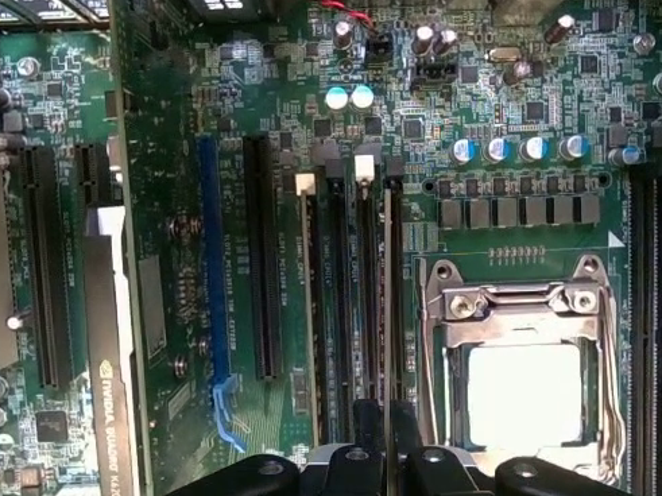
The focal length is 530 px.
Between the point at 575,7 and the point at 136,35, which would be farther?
the point at 575,7

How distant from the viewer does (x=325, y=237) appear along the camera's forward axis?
0.638 feet

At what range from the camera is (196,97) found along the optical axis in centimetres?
19.9

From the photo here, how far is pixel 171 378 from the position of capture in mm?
152

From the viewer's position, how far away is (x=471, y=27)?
0.640 feet

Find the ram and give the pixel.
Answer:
(387, 317)

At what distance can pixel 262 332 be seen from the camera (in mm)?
202

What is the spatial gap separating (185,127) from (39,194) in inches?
2.59

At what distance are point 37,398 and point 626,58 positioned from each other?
0.26m

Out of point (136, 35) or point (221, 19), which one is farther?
point (221, 19)

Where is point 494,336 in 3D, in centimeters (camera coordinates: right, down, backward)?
(6.1, 3.3, -19.6)

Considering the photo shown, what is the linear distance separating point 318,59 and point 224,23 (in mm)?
37

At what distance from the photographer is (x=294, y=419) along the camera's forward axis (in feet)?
0.68

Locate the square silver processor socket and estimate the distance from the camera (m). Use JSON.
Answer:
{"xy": [519, 356], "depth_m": 0.196}

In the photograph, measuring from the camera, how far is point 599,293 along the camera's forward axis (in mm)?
197

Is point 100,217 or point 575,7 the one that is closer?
point 100,217

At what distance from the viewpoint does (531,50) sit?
19.5 centimetres

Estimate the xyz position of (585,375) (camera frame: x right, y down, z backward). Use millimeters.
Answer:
(97, 49, -199)

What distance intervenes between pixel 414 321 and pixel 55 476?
153mm
